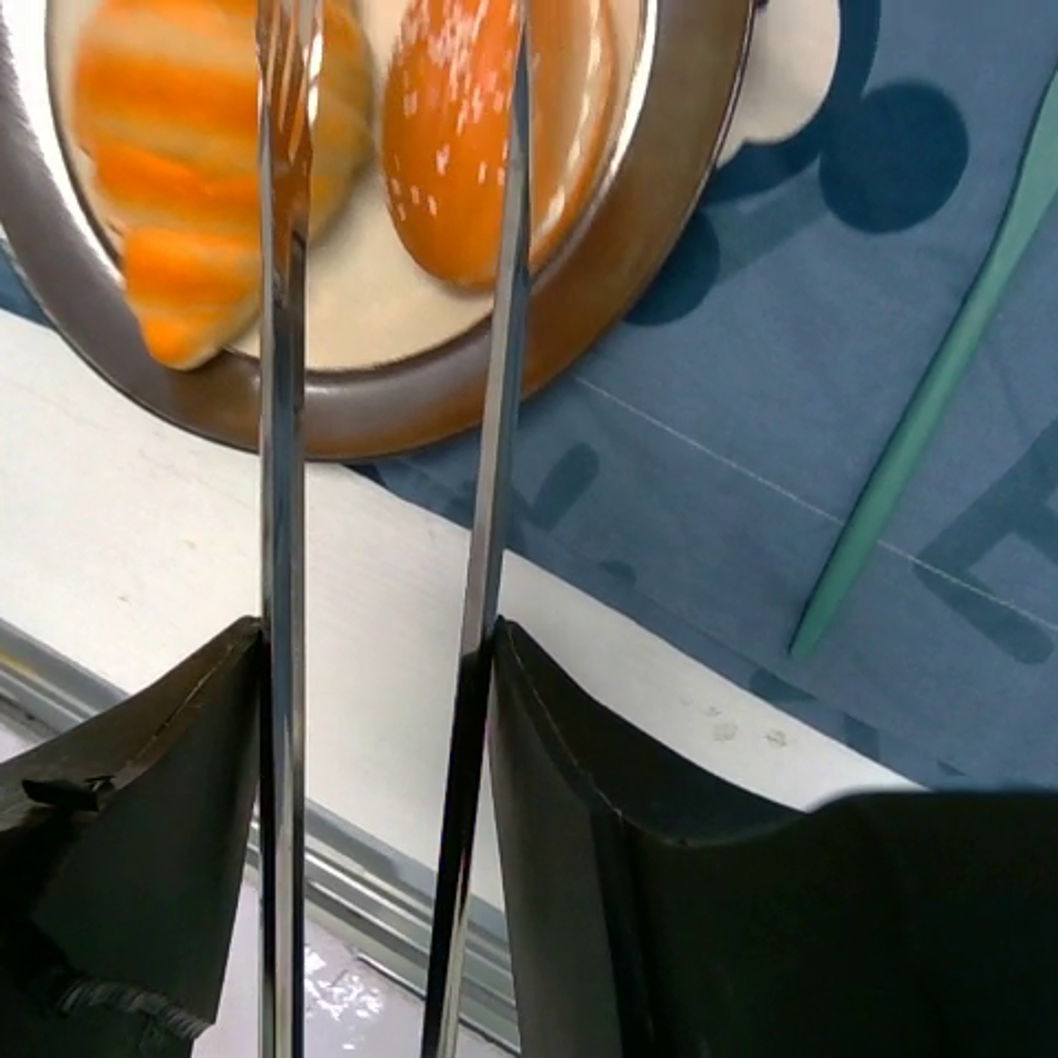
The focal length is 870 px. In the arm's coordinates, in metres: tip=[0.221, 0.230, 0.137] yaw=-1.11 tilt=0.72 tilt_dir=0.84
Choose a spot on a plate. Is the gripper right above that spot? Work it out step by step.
Plate: pixel (386, 395)
Where the gripper would land: (516, 513)
Gap right in the image ≈ -0.036 m
Gap up in the image ≈ 0.036 m
Image right, in the arm's axes = (cos(yaw), sin(yaw)) = (cos(-1.11), sin(-1.11)) = (0.445, -0.896)
Image up, in the arm's axes = (-sin(yaw), cos(yaw)) = (0.896, 0.445)
Move = gap right × image right + gap up × image up = -0.036 × (0.445, -0.896) + 0.036 × (0.896, 0.445) = (0.016, 0.048) m
New position = tip + move = (0.221, 0.230) + (0.016, 0.048) = (0.237, 0.278) m
Length of the move = √(0.016² + 0.048²) = 0.051 m
Lined up (within 0.02 m)? 0.051 ≥ 0.02, so no
